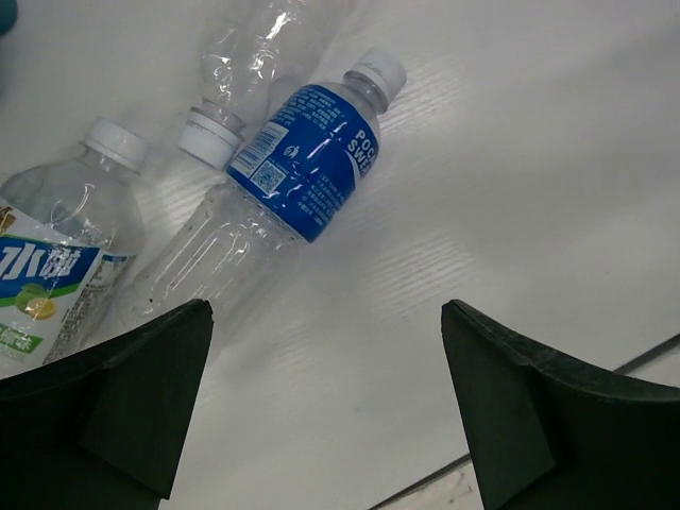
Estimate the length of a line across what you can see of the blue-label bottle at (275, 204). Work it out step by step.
Physical size: about 6.0 cm
Edges: (229, 165), (315, 238)
Size in the image = sqrt((315 - 229)^2 + (238 - 165)^2) = 113 px
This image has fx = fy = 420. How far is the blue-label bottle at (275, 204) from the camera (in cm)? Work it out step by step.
Distance from the camera = focal length * physical size / size in the image = 420 * 6.0 / 113 = 22.3 cm
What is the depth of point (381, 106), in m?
0.245
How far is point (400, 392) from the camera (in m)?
0.303
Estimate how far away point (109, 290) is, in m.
0.229
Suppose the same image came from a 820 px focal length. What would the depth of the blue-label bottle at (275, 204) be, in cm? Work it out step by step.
Distance from the camera = focal length * physical size / size in the image = 820 * 6.0 / 113 = 43.5 cm
